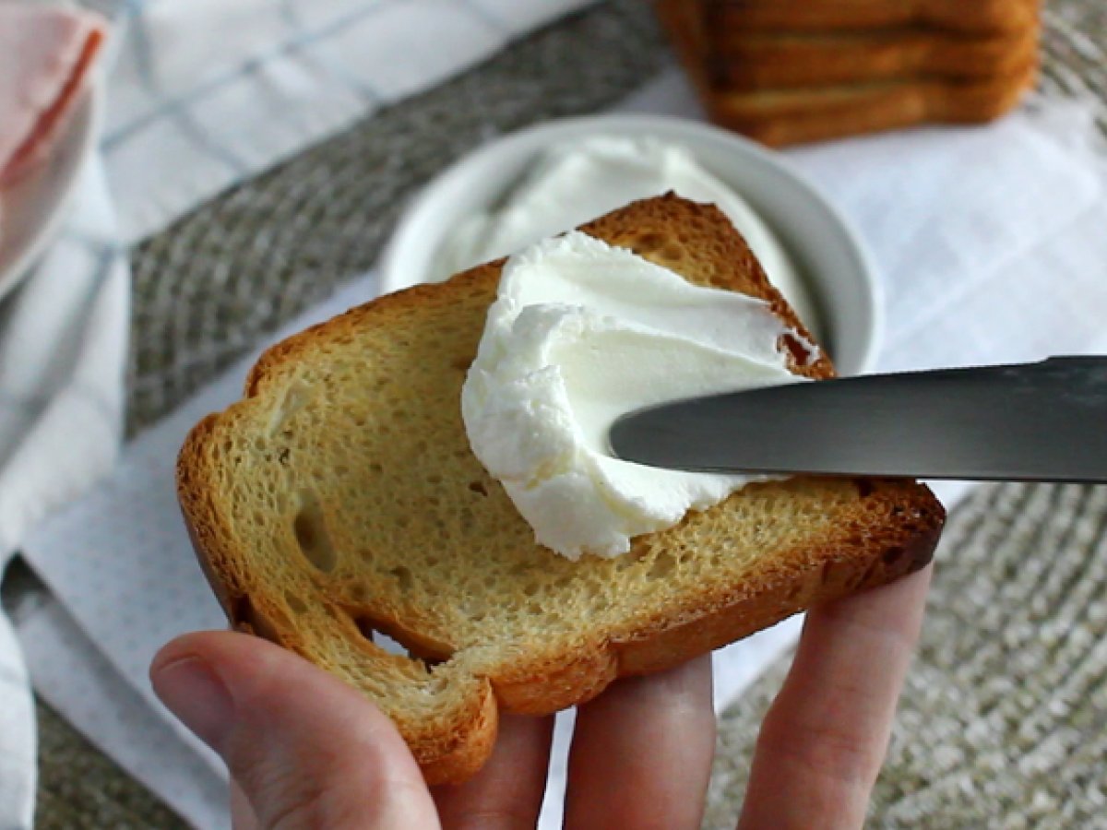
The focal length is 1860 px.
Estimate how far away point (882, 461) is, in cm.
29.3
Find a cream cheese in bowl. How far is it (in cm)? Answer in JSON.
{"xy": [604, 192], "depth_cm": 37.6}
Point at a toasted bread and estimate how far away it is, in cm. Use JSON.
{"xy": [454, 543], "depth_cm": 30.1}
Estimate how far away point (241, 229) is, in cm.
42.7
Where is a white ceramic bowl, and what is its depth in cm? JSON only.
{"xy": [718, 155], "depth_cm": 38.9}
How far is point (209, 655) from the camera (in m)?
0.27
